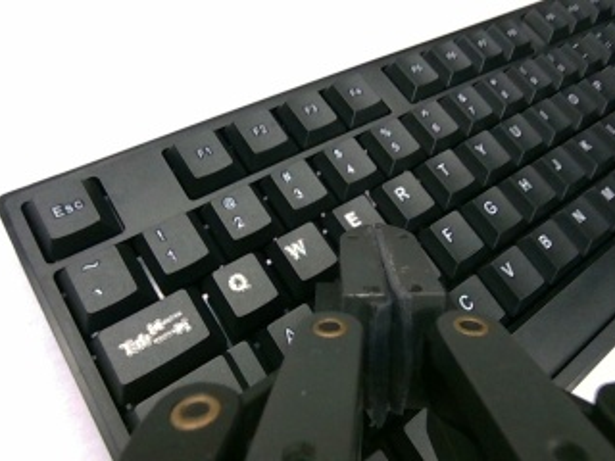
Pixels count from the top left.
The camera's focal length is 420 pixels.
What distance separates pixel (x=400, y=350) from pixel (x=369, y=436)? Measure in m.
approximately 0.025 metres
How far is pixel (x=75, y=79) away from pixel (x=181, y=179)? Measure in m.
approximately 0.072 metres
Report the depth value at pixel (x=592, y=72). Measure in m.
approximately 0.176 metres
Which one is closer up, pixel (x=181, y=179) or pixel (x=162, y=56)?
pixel (x=181, y=179)
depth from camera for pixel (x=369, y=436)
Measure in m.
approximately 0.088 metres
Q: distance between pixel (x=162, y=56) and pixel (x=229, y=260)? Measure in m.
approximately 0.101 metres
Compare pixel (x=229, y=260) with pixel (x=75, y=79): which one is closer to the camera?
pixel (x=229, y=260)
